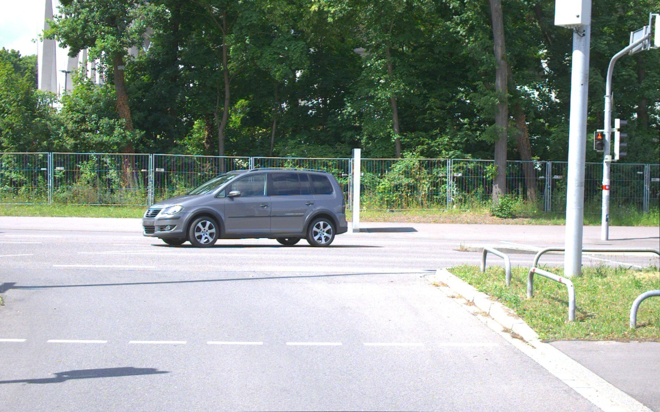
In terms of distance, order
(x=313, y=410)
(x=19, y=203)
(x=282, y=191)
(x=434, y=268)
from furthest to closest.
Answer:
(x=19, y=203) > (x=282, y=191) > (x=434, y=268) > (x=313, y=410)

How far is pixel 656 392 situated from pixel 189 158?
36.1 meters

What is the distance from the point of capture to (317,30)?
42.6 m

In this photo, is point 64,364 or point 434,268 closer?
point 64,364

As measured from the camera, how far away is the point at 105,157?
4497cm

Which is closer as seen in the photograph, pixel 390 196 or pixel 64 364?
pixel 64 364

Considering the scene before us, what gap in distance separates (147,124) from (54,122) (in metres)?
3.99

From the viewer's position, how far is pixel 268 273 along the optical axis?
16700mm

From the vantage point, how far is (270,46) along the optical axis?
147ft

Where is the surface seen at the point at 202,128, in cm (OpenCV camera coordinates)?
(-513, -301, 4838)

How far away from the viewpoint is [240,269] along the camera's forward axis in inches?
677

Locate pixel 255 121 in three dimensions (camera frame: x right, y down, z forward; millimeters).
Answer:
(-2946, -3296, 48226)

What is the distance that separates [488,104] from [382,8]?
17.2 ft

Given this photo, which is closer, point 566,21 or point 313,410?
point 313,410

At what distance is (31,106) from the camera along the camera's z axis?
42.0 meters

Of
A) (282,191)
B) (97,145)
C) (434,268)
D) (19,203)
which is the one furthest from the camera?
(97,145)

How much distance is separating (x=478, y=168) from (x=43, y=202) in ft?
51.0

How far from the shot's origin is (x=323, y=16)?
42.8 meters

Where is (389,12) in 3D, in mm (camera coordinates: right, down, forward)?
(2252, -6881, 43051)

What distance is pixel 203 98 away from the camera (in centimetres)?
4558

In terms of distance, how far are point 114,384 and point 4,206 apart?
33467 mm

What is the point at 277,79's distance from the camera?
150ft

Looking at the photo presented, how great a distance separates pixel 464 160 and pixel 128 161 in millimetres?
12619
